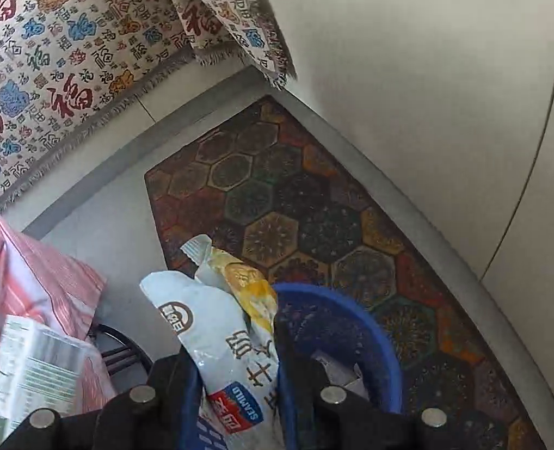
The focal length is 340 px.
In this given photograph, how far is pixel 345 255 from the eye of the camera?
2.063 ft

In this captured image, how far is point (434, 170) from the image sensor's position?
42.1cm

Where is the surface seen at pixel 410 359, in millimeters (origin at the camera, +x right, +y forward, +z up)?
(224, 490, -215)

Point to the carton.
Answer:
(36, 366)

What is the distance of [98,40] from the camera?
67.6 cm

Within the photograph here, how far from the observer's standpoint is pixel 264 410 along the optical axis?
91 mm

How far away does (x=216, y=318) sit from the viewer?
103 millimetres

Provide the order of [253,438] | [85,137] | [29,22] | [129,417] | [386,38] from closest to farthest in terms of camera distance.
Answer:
1. [129,417]
2. [253,438]
3. [386,38]
4. [29,22]
5. [85,137]

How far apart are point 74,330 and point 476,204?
59.6 cm

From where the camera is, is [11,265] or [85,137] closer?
[11,265]

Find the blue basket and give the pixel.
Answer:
(351, 333)

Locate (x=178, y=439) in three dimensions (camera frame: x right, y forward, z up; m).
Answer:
(-0.022, 0.064, -0.050)

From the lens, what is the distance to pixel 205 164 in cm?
91.1

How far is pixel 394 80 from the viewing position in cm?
38.0

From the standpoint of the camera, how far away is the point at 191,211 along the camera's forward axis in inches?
32.52

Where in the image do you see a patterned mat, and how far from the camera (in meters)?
(297, 214), 0.716 meters

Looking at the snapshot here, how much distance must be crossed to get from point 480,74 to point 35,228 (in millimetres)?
1222

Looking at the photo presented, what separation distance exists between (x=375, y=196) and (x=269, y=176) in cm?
26.1

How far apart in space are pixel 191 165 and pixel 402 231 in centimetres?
60.6

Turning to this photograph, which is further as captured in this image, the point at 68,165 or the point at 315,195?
the point at 68,165
